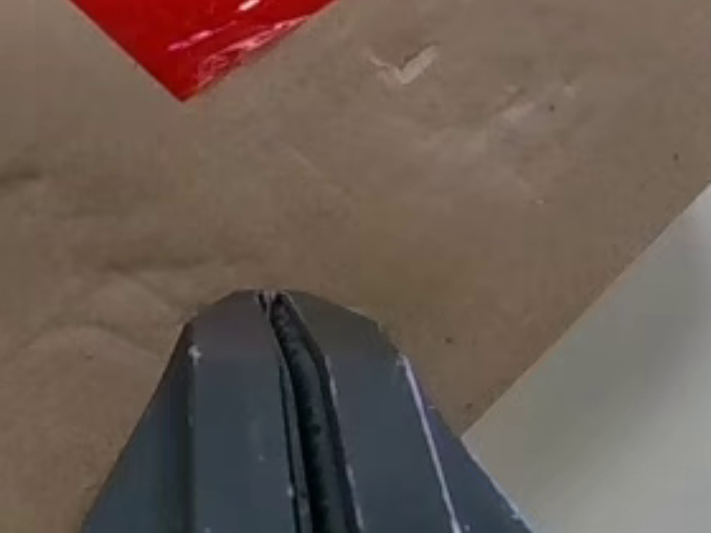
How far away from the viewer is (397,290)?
0.112m

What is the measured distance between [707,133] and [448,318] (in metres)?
0.044

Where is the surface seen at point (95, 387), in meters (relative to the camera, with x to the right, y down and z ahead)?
(-0.026, 0.012, 0.100)

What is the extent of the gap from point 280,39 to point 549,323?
0.047 metres

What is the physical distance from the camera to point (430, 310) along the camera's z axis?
0.112 meters

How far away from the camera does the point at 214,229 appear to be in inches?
4.37

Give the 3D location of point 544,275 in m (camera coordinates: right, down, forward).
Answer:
(0.021, 0.001, 0.117)

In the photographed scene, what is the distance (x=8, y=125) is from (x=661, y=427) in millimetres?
110

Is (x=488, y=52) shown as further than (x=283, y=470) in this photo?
Yes

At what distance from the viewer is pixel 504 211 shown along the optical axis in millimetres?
120

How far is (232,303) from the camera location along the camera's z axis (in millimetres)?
98

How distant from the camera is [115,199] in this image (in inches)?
4.31

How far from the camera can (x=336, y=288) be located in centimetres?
11.1

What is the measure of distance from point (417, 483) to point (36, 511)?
0.143 ft

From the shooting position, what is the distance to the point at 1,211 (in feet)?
0.344

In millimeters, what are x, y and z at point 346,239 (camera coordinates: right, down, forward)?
(-1, -3, 114)

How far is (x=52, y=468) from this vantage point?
0.309 ft

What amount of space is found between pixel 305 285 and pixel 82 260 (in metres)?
0.024

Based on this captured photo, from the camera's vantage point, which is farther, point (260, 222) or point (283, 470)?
point (260, 222)
